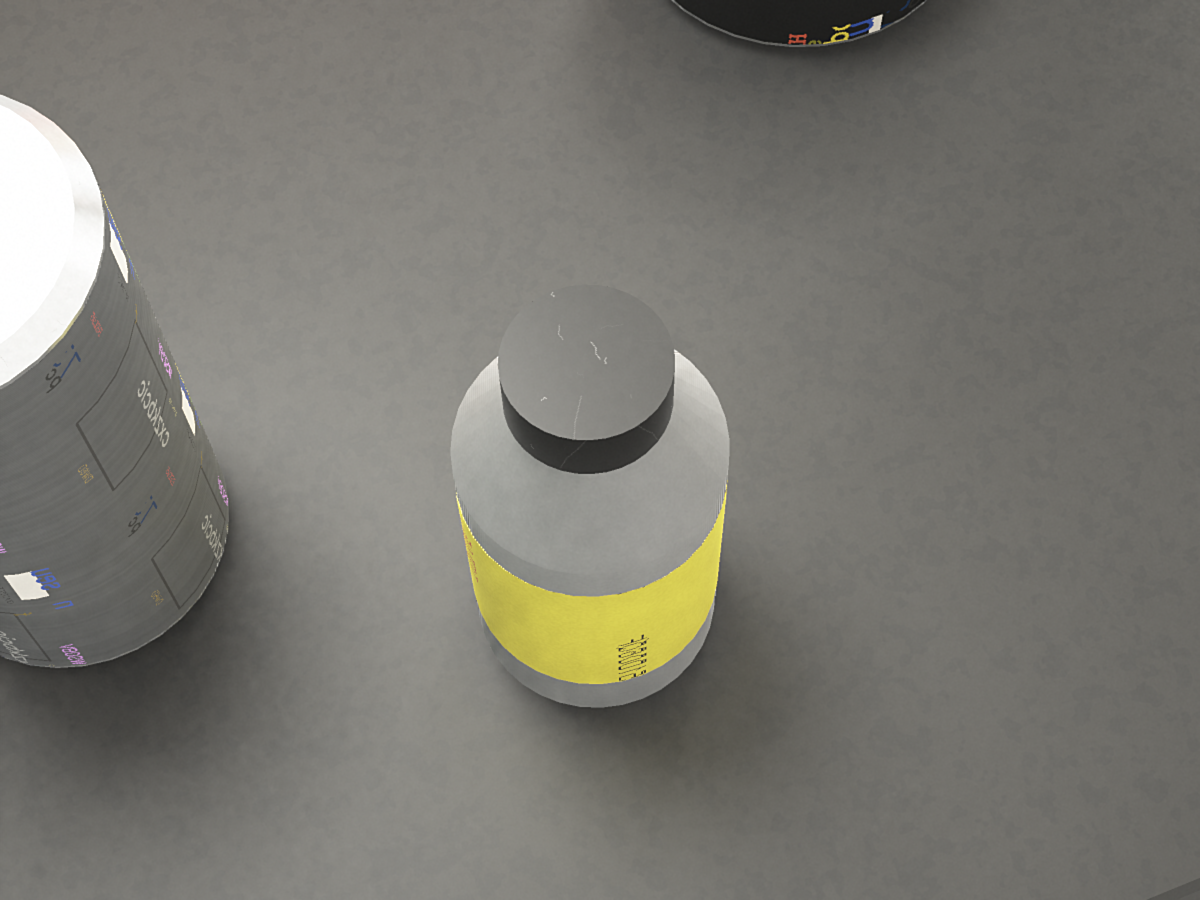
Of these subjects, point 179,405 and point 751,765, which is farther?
point 751,765

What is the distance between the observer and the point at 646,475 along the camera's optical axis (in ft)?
1.11

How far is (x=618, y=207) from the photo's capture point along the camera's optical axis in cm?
46.8

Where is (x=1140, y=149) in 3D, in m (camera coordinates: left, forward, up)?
(-0.131, 0.473, 0.073)

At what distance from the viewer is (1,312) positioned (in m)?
0.32

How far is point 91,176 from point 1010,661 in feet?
0.70

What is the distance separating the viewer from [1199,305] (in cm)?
45.4

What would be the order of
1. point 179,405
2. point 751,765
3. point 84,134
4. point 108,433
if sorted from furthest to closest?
1. point 84,134
2. point 751,765
3. point 179,405
4. point 108,433

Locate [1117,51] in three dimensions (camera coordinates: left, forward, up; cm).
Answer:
(-12.9, 48.6, 9.9)

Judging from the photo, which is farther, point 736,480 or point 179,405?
point 736,480

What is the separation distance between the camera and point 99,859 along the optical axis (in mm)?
399

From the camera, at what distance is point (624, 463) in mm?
334

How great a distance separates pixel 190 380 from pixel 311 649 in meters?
0.07

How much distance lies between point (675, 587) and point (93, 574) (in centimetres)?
11.3

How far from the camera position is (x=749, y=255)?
0.46 metres

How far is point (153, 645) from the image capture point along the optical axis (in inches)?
16.53

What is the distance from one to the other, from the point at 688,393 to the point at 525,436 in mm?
35
